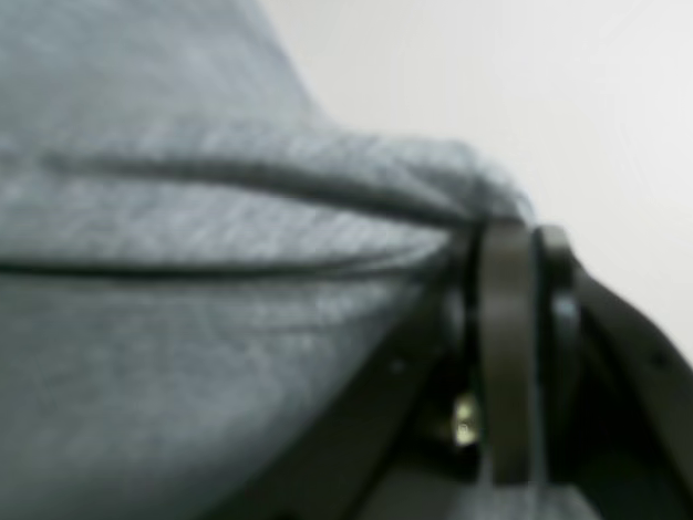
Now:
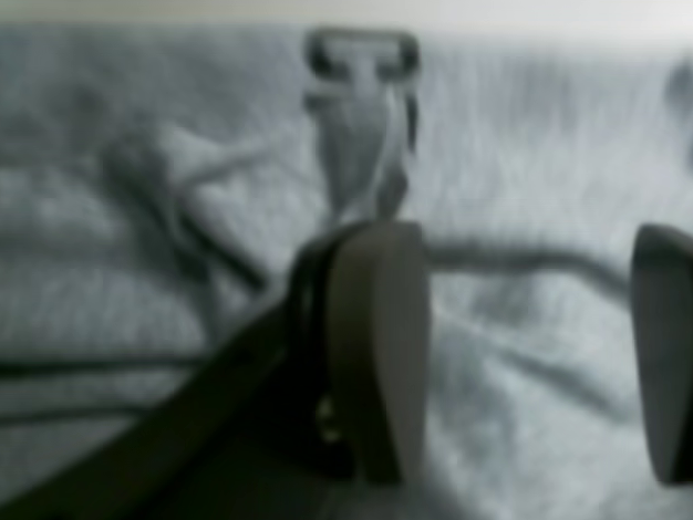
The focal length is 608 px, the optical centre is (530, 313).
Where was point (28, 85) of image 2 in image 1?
out of view
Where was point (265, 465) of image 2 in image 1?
on the gripper
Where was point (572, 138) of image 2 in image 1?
out of view
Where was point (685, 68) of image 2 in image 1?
hidden
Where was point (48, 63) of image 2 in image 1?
out of view
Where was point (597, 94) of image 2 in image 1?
out of view
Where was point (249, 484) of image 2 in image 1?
on the gripper
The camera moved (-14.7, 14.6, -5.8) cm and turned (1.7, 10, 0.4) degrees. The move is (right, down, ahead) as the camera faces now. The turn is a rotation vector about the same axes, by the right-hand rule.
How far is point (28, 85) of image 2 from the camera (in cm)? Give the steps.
Match in image 1: out of view, so can't triangulate
Depth: about 18.1 cm
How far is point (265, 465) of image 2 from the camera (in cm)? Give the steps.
Match in image 1: it moves with the camera, so can't triangulate
Depth: about 7.8 cm
